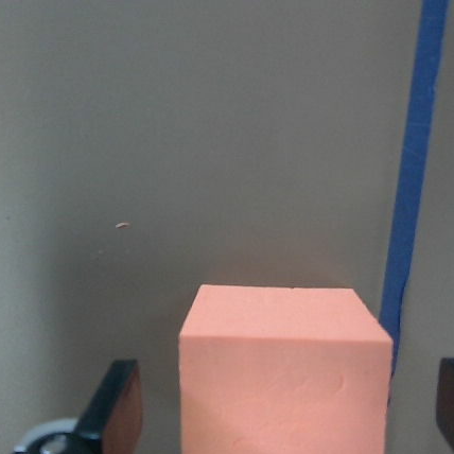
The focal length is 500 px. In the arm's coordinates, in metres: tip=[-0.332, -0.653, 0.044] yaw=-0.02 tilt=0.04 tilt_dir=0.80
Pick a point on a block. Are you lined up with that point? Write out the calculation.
Block: at (286, 366)
Where the gripper would land: (287, 373)
Offset right in the picture ≈ -0.001 m
Offset up in the picture ≈ 0.008 m
Picture right, in the arm's axes = (cos(yaw), sin(yaw)) = (cos(-0.02), sin(-0.02)) = (1.000, -0.020)
Picture up, in the arm's axes = (-sin(yaw), cos(yaw)) = (0.020, 1.000)
Move = offset right · picture right + offset up · picture up = -0.001 · (1.000, -0.020) + 0.008 · (0.020, 1.000) = (-0.001, 0.008) m
Goal = tip + move = (-0.332, -0.653) + (-0.001, 0.008) = (-0.333, -0.645) m
Distance to move = √((-0.001)² + 0.008²) = 0.008 m
Lined up (within 0.02 m)? 0.008 < 0.02, so yes
